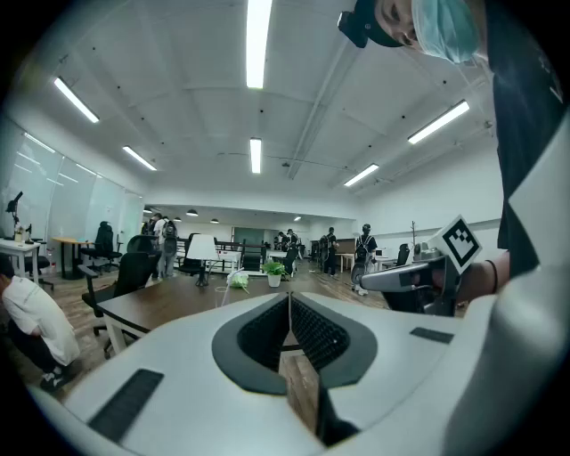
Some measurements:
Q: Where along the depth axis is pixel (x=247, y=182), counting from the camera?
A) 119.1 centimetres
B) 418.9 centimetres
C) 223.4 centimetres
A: B)
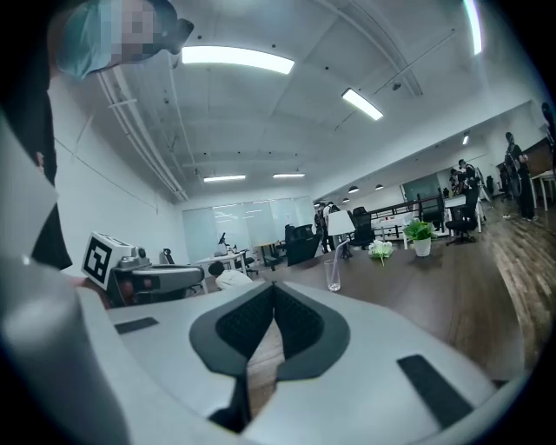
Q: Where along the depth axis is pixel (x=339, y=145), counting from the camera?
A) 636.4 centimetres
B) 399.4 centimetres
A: B)
